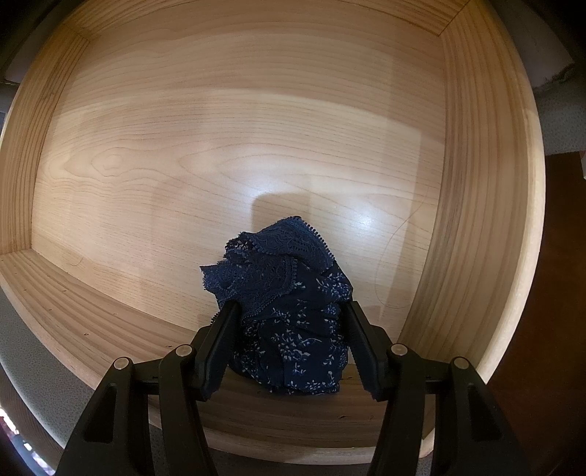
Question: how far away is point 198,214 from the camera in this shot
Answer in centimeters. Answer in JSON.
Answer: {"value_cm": 14.1}

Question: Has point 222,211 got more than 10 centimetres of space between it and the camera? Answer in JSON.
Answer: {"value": true}

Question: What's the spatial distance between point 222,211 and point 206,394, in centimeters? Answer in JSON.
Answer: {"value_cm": 11.0}

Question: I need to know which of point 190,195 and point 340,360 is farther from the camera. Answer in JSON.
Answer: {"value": "point 190,195"}

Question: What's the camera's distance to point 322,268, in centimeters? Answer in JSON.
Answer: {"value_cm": 10.1}

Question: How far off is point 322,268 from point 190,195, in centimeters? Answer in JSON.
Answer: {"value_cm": 10.1}

